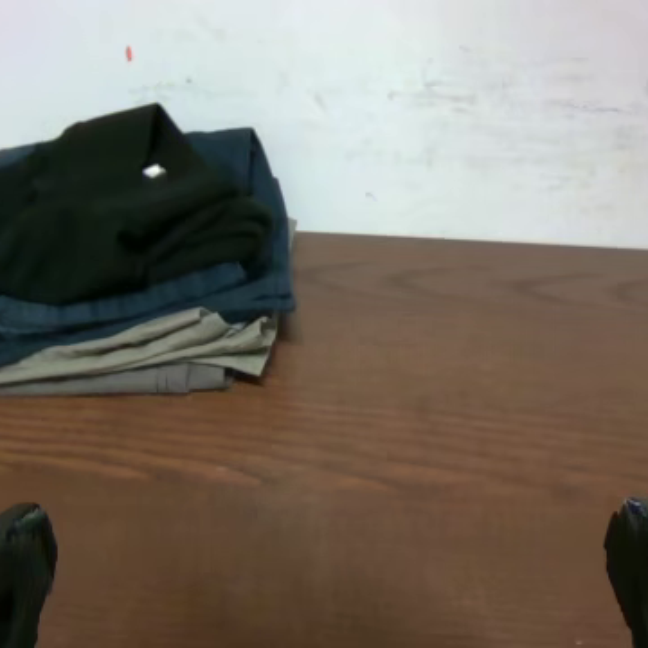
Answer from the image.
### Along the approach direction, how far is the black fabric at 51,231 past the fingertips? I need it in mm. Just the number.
285

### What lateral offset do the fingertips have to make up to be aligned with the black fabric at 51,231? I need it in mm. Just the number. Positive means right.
-178

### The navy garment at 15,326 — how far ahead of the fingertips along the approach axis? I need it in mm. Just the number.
244

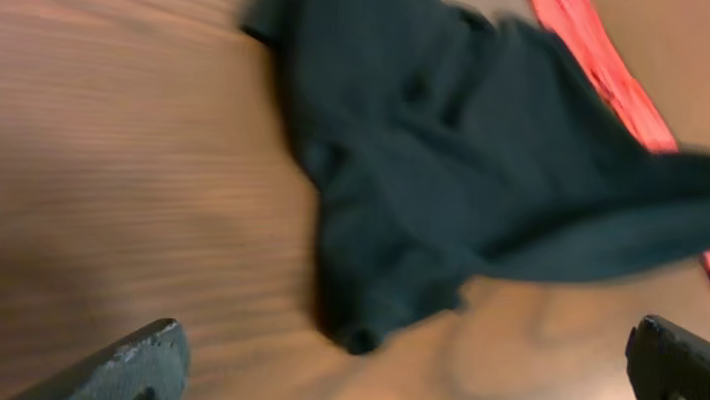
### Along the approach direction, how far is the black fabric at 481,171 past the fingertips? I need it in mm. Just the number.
263

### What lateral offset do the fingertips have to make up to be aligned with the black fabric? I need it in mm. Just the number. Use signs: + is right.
57

